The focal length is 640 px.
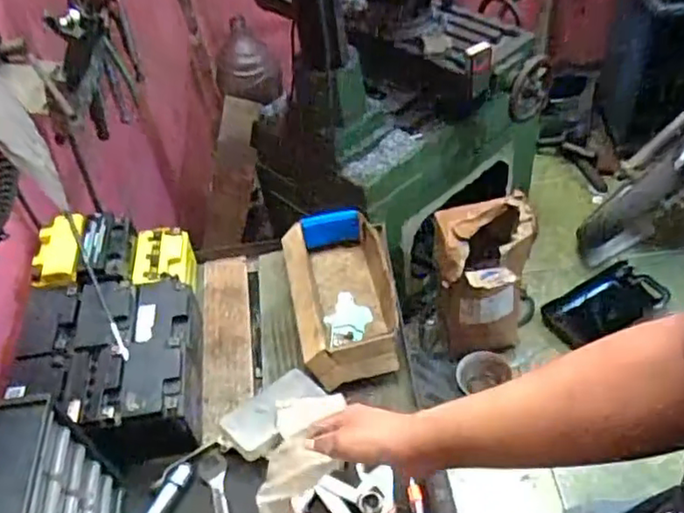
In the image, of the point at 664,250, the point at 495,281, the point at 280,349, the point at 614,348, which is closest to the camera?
the point at 614,348

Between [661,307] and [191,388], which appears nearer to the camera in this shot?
[191,388]

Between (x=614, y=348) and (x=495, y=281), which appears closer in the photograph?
(x=614, y=348)

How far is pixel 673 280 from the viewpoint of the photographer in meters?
1.694

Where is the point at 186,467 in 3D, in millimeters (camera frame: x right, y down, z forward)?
(-181, 250, 743)

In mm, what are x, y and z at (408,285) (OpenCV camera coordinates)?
(171, 75, 1602)

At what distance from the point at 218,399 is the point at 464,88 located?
92.5cm

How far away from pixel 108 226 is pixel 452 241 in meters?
0.756

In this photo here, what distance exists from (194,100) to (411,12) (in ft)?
4.212

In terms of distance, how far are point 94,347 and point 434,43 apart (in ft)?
3.399

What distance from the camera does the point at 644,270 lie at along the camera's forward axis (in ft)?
5.758

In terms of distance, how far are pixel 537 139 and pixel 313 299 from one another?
1362mm

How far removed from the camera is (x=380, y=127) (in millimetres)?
1475

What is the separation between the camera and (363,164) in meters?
1.415

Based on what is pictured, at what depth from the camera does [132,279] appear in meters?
0.878

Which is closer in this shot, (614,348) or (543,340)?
(614,348)

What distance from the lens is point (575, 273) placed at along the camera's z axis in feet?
5.996

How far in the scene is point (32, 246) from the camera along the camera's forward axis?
86.8cm

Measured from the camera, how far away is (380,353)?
0.807 m

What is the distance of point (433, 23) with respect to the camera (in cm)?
148.2

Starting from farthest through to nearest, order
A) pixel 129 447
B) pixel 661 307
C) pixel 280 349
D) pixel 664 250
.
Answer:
pixel 664 250
pixel 661 307
pixel 280 349
pixel 129 447

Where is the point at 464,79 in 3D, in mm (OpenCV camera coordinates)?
(271, -387, 1408)

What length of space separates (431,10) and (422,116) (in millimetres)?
257
